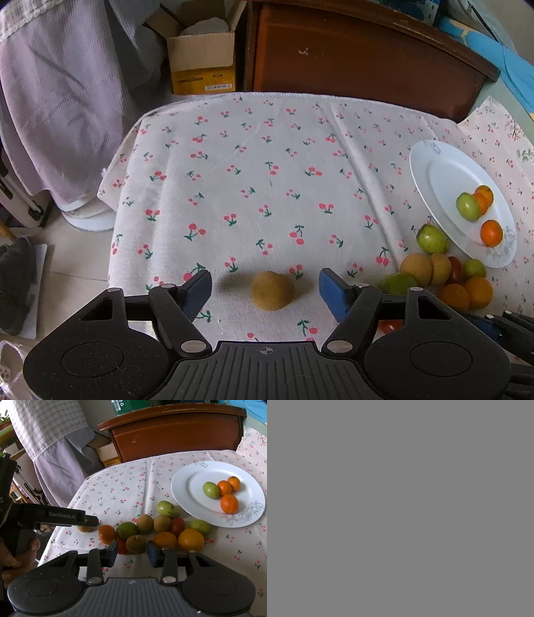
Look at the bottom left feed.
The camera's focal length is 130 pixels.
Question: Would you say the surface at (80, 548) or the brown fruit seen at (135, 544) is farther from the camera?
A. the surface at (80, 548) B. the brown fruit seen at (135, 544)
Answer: A

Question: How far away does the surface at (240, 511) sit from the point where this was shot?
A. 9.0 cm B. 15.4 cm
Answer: B

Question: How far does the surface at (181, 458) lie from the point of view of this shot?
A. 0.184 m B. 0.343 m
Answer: B

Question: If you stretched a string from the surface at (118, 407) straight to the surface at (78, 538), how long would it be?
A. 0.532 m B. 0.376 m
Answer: B

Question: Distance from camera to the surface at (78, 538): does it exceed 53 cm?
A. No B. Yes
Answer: A

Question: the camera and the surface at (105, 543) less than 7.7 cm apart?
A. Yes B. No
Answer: B

